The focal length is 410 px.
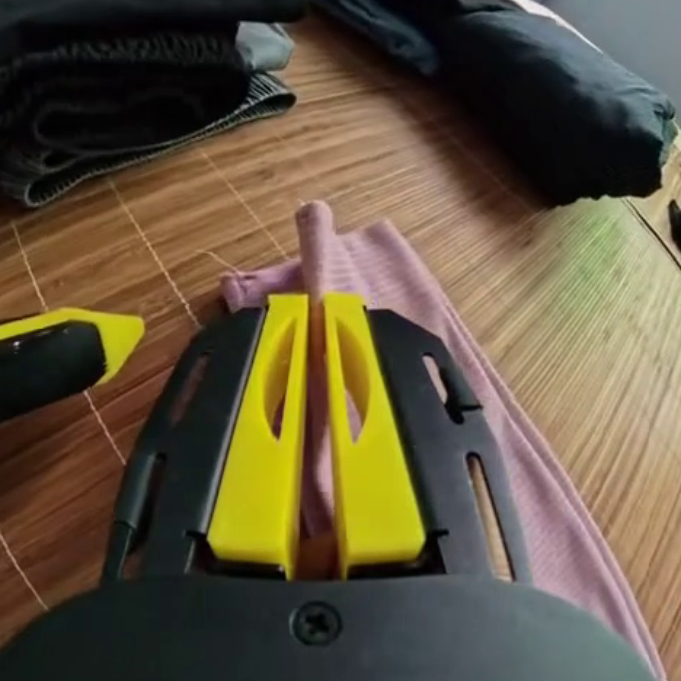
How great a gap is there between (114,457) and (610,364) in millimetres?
349

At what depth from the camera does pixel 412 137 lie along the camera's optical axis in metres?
0.338

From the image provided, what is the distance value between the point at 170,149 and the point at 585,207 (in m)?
0.411

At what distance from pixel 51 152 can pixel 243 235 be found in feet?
0.410

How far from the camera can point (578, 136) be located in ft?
0.966

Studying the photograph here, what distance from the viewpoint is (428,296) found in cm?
24.2

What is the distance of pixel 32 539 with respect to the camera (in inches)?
5.23

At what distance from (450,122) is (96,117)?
0.329 m

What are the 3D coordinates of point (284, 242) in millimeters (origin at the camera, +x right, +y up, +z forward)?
(-34, 61, 244)

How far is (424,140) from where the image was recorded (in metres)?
0.340

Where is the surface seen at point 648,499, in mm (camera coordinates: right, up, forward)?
(236, -125, 249)

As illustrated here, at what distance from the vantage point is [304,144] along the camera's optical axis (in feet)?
0.954

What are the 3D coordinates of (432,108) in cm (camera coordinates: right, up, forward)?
(9.9, 23.7, 37.1)

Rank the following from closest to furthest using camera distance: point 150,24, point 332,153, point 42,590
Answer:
point 42,590
point 150,24
point 332,153

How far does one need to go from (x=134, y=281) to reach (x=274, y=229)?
92 mm

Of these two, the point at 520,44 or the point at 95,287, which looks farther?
the point at 520,44

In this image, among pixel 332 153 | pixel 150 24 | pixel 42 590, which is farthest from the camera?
pixel 332 153

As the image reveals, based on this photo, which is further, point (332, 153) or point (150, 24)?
point (332, 153)

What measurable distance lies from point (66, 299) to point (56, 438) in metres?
0.077

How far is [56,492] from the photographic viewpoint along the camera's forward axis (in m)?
0.146

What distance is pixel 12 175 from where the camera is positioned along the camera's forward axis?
0.170m

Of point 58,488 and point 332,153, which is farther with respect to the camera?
point 332,153

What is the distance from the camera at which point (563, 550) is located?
203 millimetres
